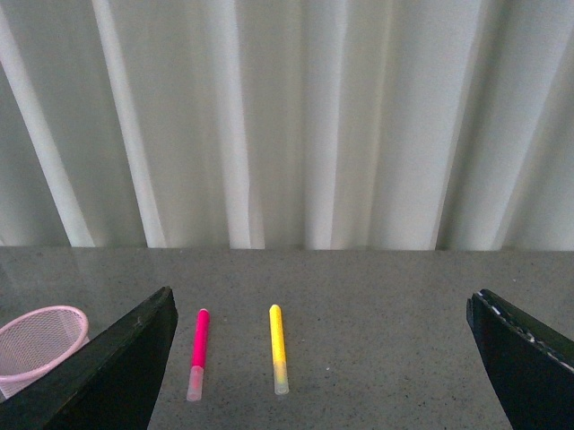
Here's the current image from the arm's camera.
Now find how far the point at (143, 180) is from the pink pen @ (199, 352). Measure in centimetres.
29.8
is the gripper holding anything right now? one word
No
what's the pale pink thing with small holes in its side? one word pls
Basket
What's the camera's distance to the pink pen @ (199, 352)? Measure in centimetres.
43.0
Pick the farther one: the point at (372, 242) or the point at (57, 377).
point at (372, 242)
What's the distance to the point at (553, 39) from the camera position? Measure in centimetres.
45.8
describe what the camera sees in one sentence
A dark speckled surface in front of a pale grey curtain, with a pink marker, a yellow marker and part of a pale pink basket on the left, and black gripper fingers at both sides.
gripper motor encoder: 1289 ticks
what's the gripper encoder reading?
1289 ticks
